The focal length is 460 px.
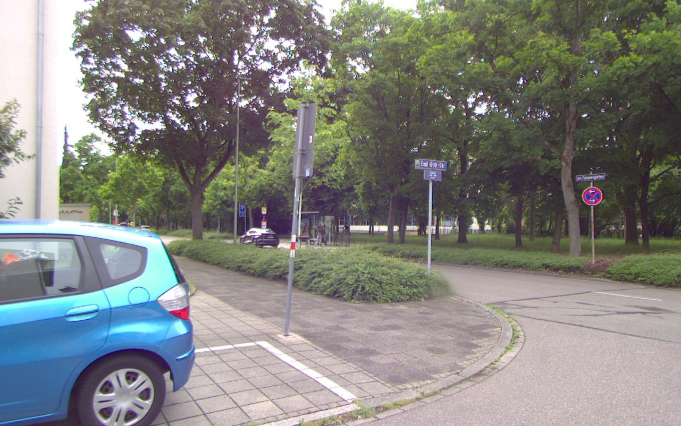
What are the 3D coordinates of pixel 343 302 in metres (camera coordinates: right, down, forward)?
(0.06, 1.62, 8.74)

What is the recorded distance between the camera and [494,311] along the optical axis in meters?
8.32

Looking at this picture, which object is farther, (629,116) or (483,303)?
(629,116)

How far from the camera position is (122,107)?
2129cm

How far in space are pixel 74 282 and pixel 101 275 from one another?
173mm

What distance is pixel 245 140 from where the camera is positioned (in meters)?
23.2

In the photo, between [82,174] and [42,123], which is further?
[82,174]

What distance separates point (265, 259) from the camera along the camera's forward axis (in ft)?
41.7

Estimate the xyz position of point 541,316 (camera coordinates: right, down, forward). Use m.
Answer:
(3.44, 1.71, 8.09)

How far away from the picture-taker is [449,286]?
11.9 meters

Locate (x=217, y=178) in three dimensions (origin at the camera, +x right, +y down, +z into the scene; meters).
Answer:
(-14.81, -4.01, 55.37)

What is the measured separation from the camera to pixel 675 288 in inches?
486

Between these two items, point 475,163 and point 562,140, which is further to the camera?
point 475,163

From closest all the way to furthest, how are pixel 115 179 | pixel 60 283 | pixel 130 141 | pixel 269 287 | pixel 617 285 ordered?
pixel 60 283 → pixel 269 287 → pixel 617 285 → pixel 130 141 → pixel 115 179

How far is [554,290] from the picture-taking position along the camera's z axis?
455 inches

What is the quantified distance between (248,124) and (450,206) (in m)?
18.1

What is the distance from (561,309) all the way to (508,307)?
0.93m

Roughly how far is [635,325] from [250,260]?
9647 mm

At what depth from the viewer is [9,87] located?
10.2m

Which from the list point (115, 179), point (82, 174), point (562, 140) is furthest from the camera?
point (82, 174)

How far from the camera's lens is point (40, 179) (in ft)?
34.4

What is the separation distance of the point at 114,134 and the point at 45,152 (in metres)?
14.8

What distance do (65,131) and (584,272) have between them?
80.7m
